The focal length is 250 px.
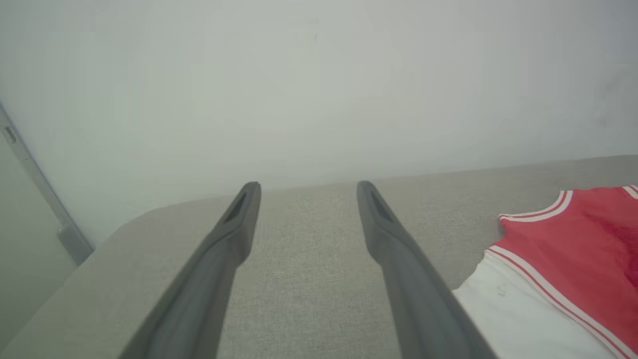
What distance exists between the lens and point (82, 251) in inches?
27.04

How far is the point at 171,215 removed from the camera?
43.0 centimetres

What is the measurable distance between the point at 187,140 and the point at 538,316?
0.65 metres

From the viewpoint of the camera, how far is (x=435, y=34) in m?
0.49

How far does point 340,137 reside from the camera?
1.892 feet

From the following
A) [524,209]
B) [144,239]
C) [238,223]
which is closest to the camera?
[238,223]

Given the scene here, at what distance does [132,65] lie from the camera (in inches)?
19.34

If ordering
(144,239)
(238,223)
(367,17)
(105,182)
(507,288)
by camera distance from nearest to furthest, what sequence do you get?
(238,223) < (507,288) < (144,239) < (367,17) < (105,182)

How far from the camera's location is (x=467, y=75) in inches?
20.71

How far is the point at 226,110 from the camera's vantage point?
54.0 cm

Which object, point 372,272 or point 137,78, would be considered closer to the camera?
point 372,272

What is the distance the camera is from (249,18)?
466mm

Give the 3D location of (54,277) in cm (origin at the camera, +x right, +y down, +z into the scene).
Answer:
(-68.3, 27.6, 59.9)

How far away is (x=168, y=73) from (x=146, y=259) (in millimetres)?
377

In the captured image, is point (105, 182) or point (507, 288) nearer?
point (507, 288)

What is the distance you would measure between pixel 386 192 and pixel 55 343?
449 millimetres

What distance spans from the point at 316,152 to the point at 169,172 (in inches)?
14.51

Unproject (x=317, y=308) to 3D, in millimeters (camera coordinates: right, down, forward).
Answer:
(0, 132, 236)

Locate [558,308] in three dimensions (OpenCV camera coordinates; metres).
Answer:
(0.219, 0.123, 0.207)

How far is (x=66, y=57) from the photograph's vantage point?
18.72 inches

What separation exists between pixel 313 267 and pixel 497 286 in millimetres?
187

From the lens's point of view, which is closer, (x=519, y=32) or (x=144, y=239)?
(x=144, y=239)

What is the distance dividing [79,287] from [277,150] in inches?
16.08
